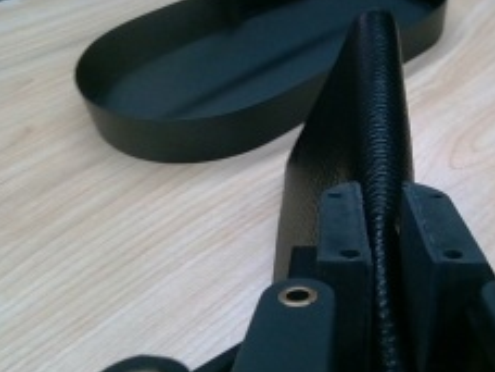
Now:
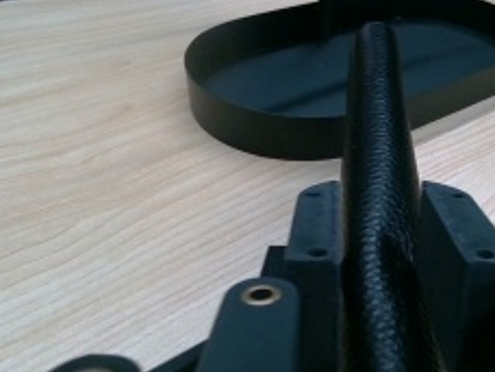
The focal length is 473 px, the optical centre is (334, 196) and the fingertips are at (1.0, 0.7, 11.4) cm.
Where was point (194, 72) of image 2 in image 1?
[87, 88]
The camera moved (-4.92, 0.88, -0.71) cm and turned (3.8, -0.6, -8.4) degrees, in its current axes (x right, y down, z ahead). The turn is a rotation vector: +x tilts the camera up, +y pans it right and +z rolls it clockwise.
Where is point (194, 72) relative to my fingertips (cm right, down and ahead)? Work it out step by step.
Same point in image 1: (87, 88)
Lens distortion: small
With the camera's turn undone = (87, 88) rotated by (-3.8, 0.6, 8.4) degrees = (113, 87)
Parallax in x = 113 - 194 = -81 px
Pixels from centre = 113 - 334 = -221 px
Depth = (focal length · move right - pixels from centre · move ahead) / parallax = (473 · (-4.92) - (-221) · (-0.71)) / (-81) = (-2327.16 - 156.91) / (-81) = -2484.07 / (-81) = 30.7 cm
Right of the camera = (x - centre x) · depth / focal length = (194 - 334) · 30.7 / 473 = -9.1 cm
Down from the camera = (y - centre y) · depth / focal length = (72 - 196) · 30.7 / 473 = -8.0 cm
From the fingertips = (right, down, depth) - fingertips = (-9.1, -8.0, 30.7) - (1.0, 0.7, 11.4) = (-10.1, -8.7, 19.3) cm
If I closed now, would that point be between the fingertips? no
